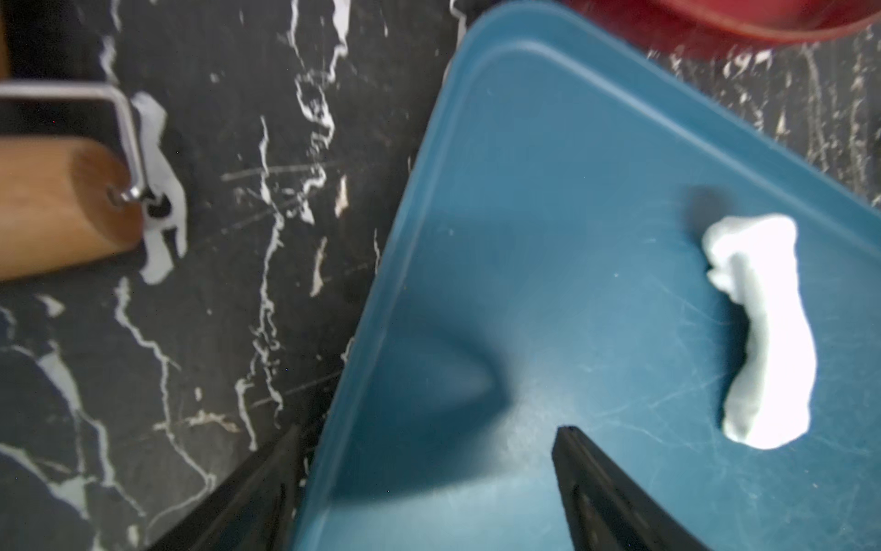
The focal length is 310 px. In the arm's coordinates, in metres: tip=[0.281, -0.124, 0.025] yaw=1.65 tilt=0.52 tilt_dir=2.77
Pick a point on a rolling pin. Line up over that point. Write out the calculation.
Rolling pin: at (69, 221)
Spot straight below the gripper: (422, 422)
Offset right in the picture ≈ -0.086 m
Offset up in the picture ≈ 0.061 m
Picture right, in the arm's axes = (cos(yaw), sin(yaw)) = (cos(1.65), sin(1.65)) = (-0.079, 0.997)
Picture up, in the arm's axes = (-sin(yaw), cos(yaw)) = (-0.997, -0.079)
Move = offset right × picture right + offset up × picture up = -0.086 × (-0.079, 0.997) + 0.061 × (-0.997, -0.079) = (-0.054, -0.091) m
New position = tip + move = (0.281, -0.124) + (-0.054, -0.091) = (0.227, -0.215) m
Distance to move = √((-0.054)² + (-0.091)²) = 0.106 m
Already lined up (within 0.02 m)? 0.106 ≥ 0.02, so no
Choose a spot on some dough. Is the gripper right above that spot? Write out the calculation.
Dough: at (748, 245)
Spot straight below the gripper: (422, 422)
Offset right in the picture ≈ 0.123 m
Offset up in the picture ≈ 0.057 m
Picture right, in the arm's axes = (cos(yaw), sin(yaw)) = (cos(1.65), sin(1.65)) = (-0.079, 0.997)
Picture up, in the arm's axes = (-sin(yaw), cos(yaw)) = (-0.997, -0.079)
Move = offset right × picture right + offset up × picture up = 0.123 × (-0.079, 0.997) + 0.057 × (-0.997, -0.079) = (-0.067, 0.118) m
New position = tip + move = (0.281, -0.124) + (-0.067, 0.118) = (0.214, -0.006) m
Distance to move = √((-0.067)² + 0.118²) = 0.136 m
Lined up (within 0.02 m)? 0.136 ≥ 0.02, so no
